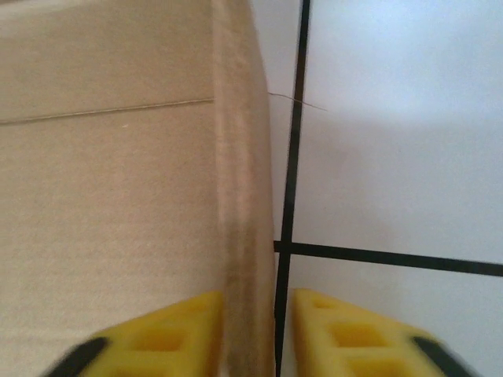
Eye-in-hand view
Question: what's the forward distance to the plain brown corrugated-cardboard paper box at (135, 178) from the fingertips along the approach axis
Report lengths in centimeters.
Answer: 4.2 cm

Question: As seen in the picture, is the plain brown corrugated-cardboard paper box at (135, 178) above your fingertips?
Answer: yes

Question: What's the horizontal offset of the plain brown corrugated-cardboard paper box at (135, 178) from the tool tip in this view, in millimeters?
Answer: left: 47 mm

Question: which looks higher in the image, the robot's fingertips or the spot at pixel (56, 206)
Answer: the spot at pixel (56, 206)

